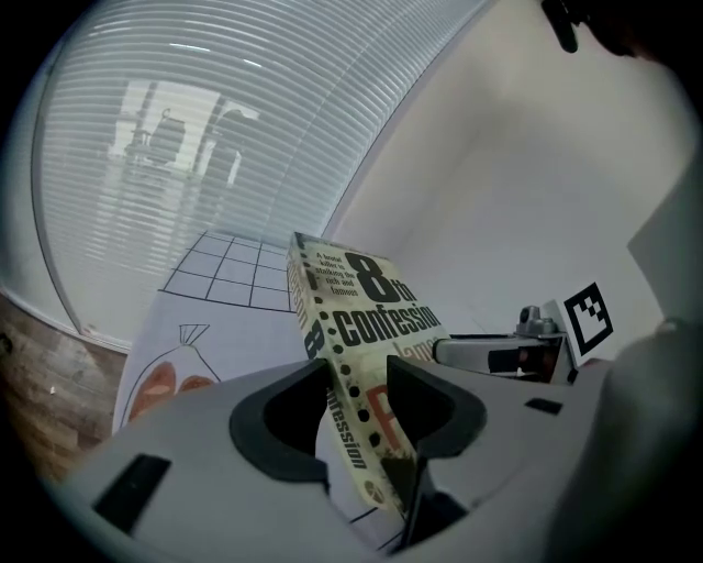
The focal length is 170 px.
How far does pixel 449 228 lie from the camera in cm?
46.3

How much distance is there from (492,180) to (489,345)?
52.7 centimetres

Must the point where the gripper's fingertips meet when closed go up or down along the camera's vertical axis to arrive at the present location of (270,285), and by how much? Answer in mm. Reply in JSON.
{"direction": "up", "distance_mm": 42}

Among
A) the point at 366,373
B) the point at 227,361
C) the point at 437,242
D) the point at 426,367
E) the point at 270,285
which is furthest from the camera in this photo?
the point at 437,242

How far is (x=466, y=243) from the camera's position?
0.416 m

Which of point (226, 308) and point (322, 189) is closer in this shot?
point (226, 308)

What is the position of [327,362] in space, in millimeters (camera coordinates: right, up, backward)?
(-18, -58, -108)

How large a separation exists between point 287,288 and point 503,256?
1.687 ft

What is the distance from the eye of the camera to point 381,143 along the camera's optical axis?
34.4 cm

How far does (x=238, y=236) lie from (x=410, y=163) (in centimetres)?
49.8

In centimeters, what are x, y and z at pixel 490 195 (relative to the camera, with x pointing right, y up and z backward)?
(39.7, 24.4, -36.8)

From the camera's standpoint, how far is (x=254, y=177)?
307mm

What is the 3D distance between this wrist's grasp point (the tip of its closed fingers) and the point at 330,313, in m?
0.038

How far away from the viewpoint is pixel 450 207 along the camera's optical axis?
46.5 centimetres

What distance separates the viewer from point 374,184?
406 mm

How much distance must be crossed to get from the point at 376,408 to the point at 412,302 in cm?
10.4

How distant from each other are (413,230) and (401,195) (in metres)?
0.148

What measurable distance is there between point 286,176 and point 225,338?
354mm

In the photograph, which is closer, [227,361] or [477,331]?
[227,361]

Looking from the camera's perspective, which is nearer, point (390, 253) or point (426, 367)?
point (426, 367)

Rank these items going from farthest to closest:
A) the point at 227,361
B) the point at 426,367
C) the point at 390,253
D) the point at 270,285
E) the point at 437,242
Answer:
the point at 390,253
the point at 437,242
the point at 270,285
the point at 227,361
the point at 426,367

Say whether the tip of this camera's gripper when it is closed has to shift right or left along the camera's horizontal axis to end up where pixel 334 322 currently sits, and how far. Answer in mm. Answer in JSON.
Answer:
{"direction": "left", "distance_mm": 21}

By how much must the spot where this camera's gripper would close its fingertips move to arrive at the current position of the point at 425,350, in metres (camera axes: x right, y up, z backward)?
(0.057, -0.010, -0.026)

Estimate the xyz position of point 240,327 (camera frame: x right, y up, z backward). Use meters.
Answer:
(-0.157, -0.066, -0.199)

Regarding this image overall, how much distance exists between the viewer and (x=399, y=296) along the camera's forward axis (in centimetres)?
15.7

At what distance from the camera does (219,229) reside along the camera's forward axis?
33.5 centimetres

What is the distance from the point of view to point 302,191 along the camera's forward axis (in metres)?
0.371
